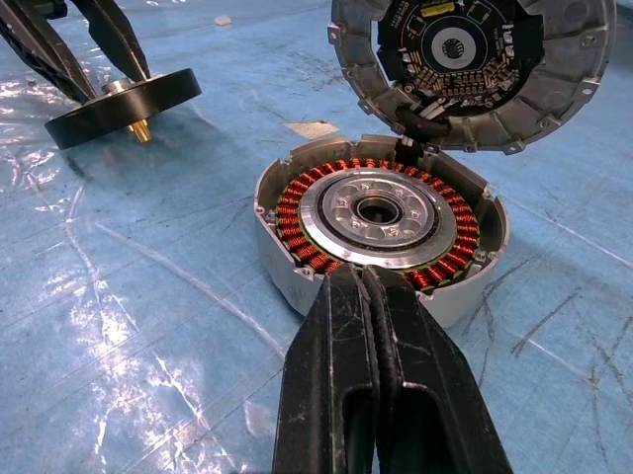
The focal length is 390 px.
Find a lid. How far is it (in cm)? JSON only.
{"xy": [489, 74], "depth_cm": 14.0}
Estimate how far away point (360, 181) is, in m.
0.17
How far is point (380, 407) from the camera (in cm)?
6.2
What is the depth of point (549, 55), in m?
0.12
